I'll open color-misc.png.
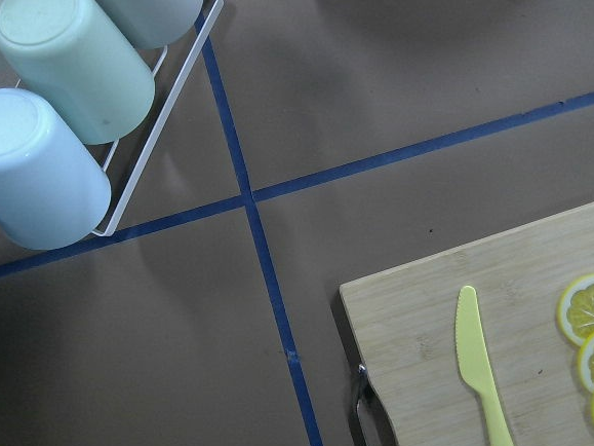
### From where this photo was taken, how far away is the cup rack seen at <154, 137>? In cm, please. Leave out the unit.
40.6

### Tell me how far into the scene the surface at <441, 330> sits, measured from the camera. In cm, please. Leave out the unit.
37.3

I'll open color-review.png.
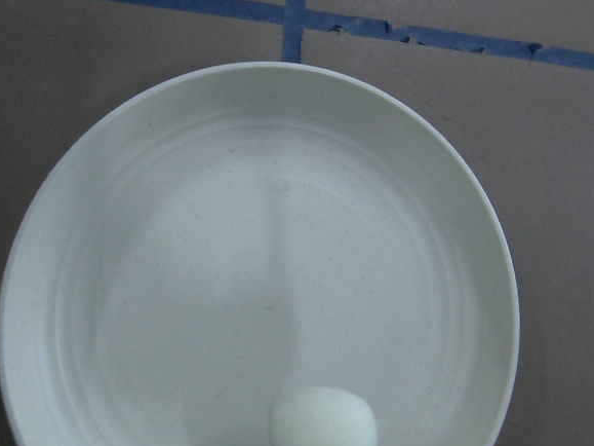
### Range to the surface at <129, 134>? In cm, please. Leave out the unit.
19.0

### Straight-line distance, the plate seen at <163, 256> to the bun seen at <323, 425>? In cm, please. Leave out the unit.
9.3

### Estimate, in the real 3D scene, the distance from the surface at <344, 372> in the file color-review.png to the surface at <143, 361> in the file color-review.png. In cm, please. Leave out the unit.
8.5

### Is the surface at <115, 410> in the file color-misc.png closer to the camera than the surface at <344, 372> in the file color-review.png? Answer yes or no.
No.

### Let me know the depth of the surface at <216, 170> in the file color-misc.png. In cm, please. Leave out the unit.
40.2

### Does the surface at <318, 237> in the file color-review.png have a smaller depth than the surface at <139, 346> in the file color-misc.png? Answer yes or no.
Yes.

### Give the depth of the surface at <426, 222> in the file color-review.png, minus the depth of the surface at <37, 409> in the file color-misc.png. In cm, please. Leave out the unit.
-17.9

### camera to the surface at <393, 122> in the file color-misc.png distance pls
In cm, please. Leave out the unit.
39.6

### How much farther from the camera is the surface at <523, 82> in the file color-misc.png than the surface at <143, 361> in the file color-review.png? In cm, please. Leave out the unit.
19.6

